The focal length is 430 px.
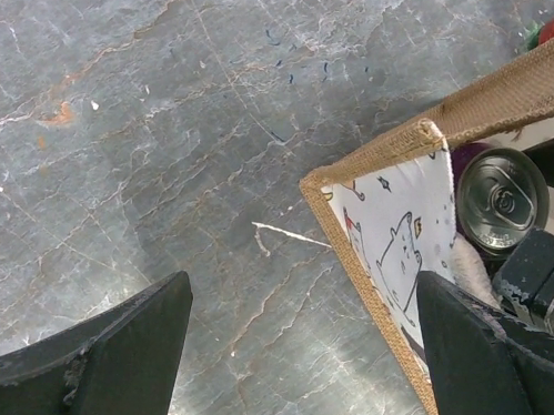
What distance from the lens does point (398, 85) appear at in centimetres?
32.3

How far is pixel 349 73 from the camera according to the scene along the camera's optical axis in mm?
315

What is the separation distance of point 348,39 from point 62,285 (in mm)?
253

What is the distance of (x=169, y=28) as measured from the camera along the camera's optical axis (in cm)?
29.0

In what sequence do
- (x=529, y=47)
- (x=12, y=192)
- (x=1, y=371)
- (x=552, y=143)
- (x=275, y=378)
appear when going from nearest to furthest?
(x=1, y=371)
(x=552, y=143)
(x=12, y=192)
(x=275, y=378)
(x=529, y=47)

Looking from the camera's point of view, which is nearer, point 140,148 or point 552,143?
point 552,143

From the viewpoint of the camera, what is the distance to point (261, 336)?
287 mm

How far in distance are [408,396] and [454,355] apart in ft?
0.75

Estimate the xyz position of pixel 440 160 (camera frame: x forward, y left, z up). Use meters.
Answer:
(0.151, -0.058, 0.017)

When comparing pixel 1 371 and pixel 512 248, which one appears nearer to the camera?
pixel 1 371

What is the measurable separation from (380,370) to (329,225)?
111 millimetres

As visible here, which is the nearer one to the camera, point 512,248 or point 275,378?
point 512,248

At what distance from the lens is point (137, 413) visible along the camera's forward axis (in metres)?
0.10

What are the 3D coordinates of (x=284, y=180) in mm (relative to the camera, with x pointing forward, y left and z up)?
(299, -6, 18)

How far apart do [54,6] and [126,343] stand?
0.26 metres

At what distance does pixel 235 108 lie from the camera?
29.6 cm

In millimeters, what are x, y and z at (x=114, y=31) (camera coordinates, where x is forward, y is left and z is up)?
(283, 102, 111)

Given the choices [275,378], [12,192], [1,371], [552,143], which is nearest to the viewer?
[1,371]

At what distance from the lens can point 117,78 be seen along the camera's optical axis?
0.28 metres

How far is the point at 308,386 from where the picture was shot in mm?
291

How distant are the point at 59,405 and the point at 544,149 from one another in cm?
21.6

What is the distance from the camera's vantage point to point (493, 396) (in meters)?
0.08

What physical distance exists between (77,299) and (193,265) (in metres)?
0.07
